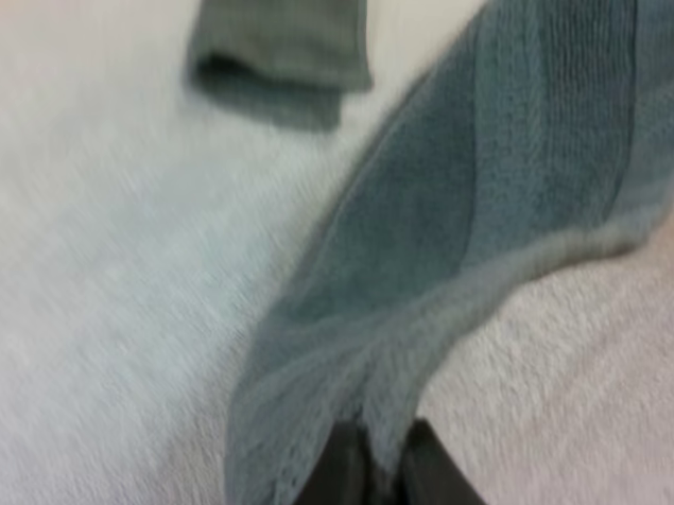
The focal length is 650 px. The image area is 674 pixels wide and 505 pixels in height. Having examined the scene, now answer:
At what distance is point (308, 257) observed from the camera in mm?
430

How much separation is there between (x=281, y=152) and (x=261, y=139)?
0.061 ft

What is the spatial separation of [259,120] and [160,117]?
0.073 meters

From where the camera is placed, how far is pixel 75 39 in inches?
20.23

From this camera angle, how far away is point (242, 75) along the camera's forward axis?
503mm

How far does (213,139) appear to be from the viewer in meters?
0.486

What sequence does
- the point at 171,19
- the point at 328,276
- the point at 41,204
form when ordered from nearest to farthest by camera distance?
the point at 328,276, the point at 41,204, the point at 171,19

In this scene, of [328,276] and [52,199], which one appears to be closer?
[328,276]

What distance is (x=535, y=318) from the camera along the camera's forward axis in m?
0.443

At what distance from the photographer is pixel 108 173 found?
466 mm

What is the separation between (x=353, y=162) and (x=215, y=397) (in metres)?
0.200

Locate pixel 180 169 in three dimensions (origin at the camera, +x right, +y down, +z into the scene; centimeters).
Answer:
(-11.3, -6.0, 47.2)

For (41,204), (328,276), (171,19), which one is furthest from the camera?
(171,19)

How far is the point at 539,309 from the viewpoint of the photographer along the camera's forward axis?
446 mm

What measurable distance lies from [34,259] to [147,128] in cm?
12.4

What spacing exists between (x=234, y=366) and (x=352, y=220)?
121 mm

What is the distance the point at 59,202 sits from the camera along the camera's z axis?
1.486 feet

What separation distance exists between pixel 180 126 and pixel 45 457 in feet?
0.803

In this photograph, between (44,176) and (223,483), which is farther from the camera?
(44,176)

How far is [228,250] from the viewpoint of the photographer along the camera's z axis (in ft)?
1.469

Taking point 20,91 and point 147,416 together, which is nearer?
point 147,416

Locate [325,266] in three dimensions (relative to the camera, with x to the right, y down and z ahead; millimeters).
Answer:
(-7, 8, 382)

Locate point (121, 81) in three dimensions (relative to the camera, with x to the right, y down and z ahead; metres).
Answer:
(-0.163, -0.130, 0.501)
